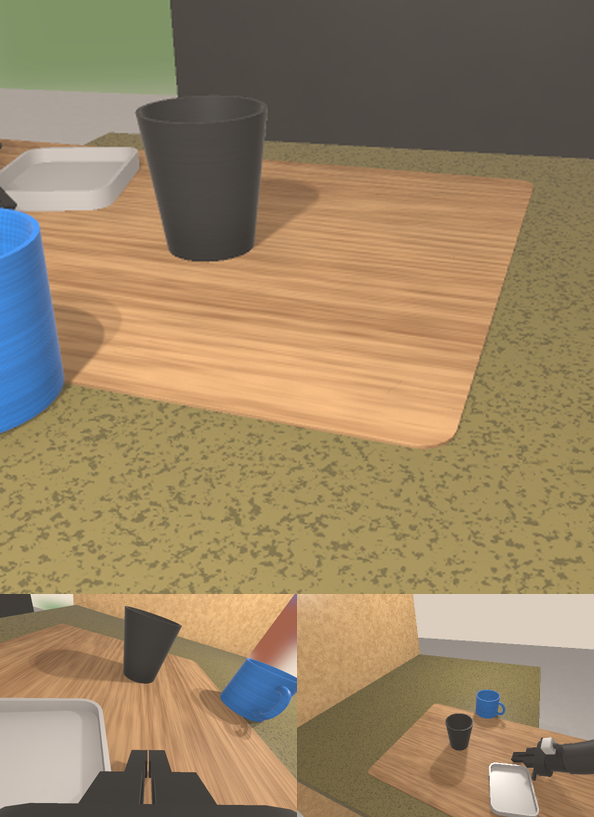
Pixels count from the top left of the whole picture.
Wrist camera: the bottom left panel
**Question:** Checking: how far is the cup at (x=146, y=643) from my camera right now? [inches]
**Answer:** 7.2

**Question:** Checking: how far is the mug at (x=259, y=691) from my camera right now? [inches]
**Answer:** 8.3

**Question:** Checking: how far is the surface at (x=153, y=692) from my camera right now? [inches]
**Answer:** 8.5

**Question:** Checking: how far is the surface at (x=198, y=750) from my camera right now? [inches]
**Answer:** 5.9

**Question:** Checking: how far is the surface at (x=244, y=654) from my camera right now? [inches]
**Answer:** 36.4

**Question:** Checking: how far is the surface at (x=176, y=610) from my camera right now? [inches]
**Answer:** 28.5

